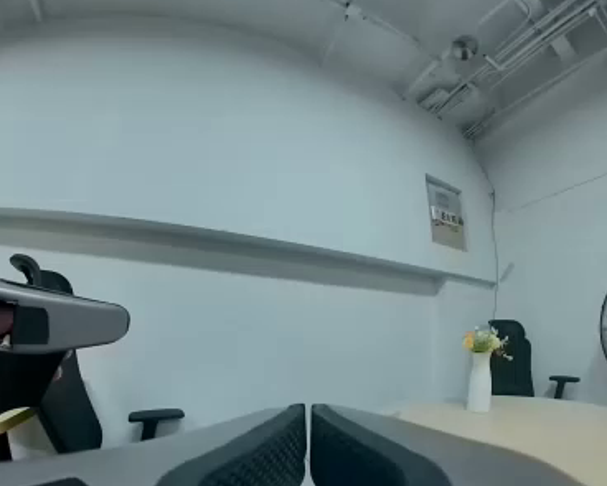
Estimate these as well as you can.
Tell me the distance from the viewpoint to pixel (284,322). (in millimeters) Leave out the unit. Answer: 1265
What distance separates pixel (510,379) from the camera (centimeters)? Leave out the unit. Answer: 135.0
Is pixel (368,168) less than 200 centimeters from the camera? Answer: yes
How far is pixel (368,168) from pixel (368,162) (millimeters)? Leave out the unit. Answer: 55
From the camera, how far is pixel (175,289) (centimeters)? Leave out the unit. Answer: 112.1
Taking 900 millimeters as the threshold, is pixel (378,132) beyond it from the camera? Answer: yes
